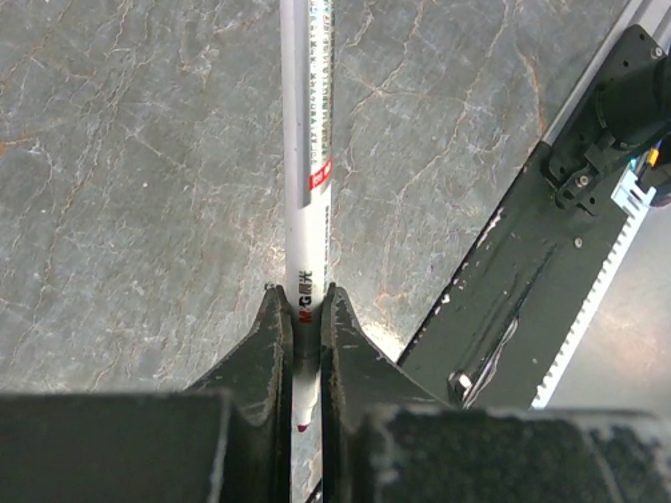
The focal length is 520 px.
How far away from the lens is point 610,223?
18.84 inches

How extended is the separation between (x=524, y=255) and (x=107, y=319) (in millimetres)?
326

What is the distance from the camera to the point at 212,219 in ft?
1.155

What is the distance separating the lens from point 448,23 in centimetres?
43.8

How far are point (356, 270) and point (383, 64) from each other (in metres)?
0.165

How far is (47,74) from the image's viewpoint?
0.321m

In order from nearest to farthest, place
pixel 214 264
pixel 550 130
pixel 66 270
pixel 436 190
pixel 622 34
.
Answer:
pixel 66 270 < pixel 214 264 < pixel 436 190 < pixel 550 130 < pixel 622 34

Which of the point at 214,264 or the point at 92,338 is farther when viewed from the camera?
the point at 214,264

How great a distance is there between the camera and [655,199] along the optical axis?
1.654 feet

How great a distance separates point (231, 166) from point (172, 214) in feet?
0.172

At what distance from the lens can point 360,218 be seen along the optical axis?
1.287ft

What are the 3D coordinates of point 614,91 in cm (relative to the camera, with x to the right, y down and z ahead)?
(24.3, -14.0, 45.7)

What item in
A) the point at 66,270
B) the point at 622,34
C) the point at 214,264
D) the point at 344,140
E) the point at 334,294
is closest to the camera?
the point at 334,294

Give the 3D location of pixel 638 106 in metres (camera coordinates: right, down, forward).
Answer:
(0.251, -0.121, 0.434)

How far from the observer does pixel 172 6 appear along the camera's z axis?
35.3 centimetres

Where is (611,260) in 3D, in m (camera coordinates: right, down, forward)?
(0.247, 0.008, 0.475)

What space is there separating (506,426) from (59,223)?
0.338 m

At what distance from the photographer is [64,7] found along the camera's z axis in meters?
0.328

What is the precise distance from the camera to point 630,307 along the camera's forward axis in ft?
1.570

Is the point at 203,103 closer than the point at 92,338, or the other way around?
the point at 92,338

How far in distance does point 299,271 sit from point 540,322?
0.369m

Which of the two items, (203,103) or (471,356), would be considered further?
(471,356)

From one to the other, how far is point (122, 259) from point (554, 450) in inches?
13.05
